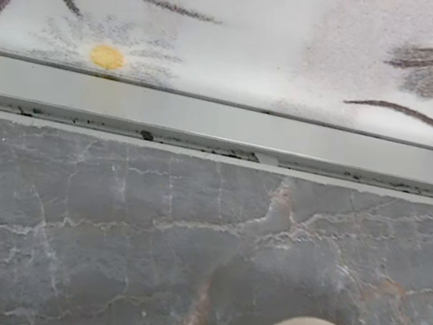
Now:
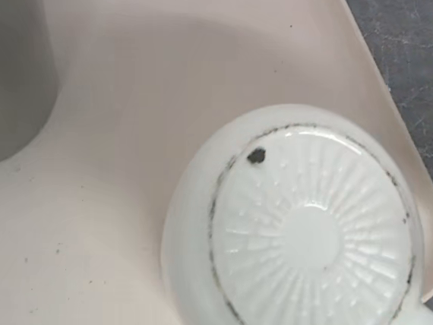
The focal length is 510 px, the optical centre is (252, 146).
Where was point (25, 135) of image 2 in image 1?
out of view
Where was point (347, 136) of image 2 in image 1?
out of view
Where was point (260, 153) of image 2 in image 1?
out of view
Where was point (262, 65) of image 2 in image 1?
out of view
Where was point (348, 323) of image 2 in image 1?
out of view
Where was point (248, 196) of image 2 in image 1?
out of view
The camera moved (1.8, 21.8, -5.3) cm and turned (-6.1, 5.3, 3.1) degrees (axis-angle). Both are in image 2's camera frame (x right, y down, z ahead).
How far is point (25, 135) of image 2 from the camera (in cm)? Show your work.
Same point in image 1: out of view, so can't triangulate
Depth ≈ 22.4 cm
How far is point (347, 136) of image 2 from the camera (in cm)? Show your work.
Same point in image 1: out of view, so can't triangulate
Depth ≈ 18.8 cm
